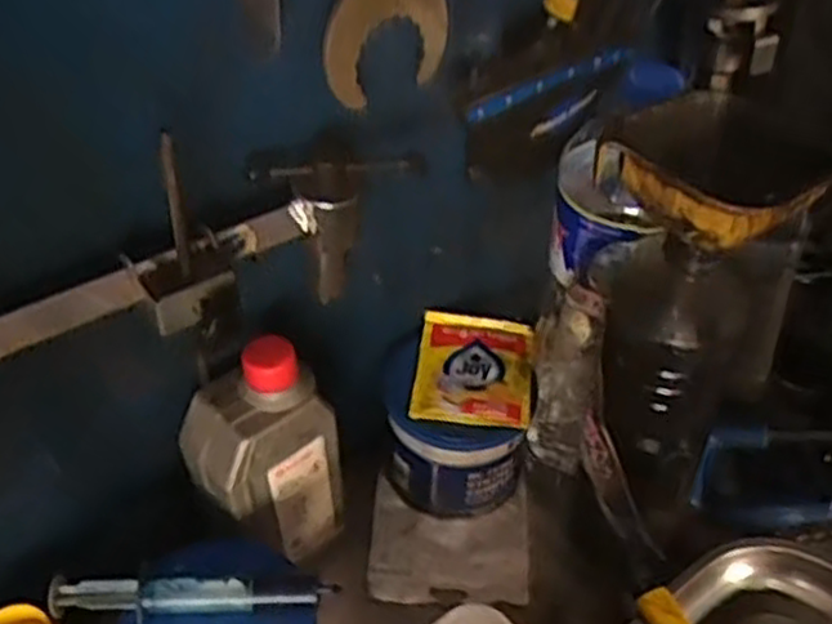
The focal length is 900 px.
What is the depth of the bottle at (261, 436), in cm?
55.2
